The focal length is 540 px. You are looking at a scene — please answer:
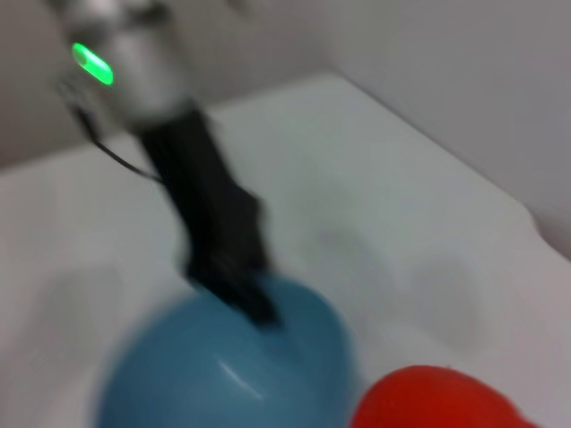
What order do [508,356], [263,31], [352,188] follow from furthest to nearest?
[263,31], [352,188], [508,356]

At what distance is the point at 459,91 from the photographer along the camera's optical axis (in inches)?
22.86

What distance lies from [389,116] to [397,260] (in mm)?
267

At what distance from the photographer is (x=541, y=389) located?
0.406 m

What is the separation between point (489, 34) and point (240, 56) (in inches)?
18.09

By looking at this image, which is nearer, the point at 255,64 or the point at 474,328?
the point at 474,328

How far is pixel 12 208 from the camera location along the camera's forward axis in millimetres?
644

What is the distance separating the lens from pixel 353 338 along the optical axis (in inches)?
17.95

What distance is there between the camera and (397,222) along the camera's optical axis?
0.562 m

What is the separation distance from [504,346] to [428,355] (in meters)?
0.061

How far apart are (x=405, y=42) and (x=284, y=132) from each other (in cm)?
18.7

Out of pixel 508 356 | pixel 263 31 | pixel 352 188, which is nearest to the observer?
pixel 508 356

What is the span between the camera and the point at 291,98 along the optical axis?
0.783 m

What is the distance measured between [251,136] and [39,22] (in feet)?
1.151

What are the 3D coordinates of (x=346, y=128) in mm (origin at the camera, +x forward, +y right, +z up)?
(709, 80, 112)

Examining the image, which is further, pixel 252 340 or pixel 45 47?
pixel 45 47

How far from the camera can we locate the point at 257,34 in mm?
851

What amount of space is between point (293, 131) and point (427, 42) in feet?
0.669

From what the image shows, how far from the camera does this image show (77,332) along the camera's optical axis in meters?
0.492

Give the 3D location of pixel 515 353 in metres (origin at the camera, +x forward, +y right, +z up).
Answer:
(0.431, 0.182, -0.110)

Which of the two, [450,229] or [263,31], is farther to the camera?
[263,31]

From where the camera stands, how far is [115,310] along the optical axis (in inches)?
19.99

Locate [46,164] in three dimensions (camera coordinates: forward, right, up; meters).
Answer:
(0.709, -0.308, 0.064)
